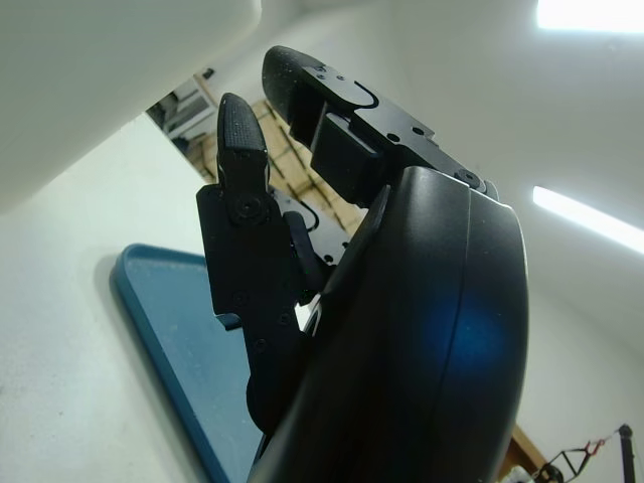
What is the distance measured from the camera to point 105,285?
208mm

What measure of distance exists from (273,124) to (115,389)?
3665mm

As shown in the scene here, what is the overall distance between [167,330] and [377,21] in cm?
421.1

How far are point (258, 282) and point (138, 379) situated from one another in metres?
0.167

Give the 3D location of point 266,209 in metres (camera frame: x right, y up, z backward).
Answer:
(-0.012, 0.007, -0.082)

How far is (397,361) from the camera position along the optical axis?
0.181 ft

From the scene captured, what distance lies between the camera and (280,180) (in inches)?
151.51

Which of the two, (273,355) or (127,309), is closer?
(273,355)

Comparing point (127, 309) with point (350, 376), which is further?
point (127, 309)

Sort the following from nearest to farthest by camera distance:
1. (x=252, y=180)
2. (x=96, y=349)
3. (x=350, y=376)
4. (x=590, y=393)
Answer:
(x=350, y=376) < (x=252, y=180) < (x=96, y=349) < (x=590, y=393)

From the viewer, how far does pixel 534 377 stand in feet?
9.577

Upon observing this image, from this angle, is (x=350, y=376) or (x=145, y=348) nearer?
(x=350, y=376)

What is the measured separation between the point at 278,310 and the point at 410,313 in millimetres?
33

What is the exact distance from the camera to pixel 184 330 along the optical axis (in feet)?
0.843

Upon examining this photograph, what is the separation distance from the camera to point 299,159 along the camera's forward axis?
3.737m

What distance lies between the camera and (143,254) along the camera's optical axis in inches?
10.18

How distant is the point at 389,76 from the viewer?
12.069ft

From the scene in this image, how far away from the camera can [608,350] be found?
2.860 m

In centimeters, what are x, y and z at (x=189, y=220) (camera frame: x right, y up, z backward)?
(-17.0, 2.1, -42.5)

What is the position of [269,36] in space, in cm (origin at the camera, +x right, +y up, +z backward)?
(-52.3, 253.7, -382.9)

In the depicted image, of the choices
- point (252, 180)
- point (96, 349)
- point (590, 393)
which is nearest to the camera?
point (252, 180)
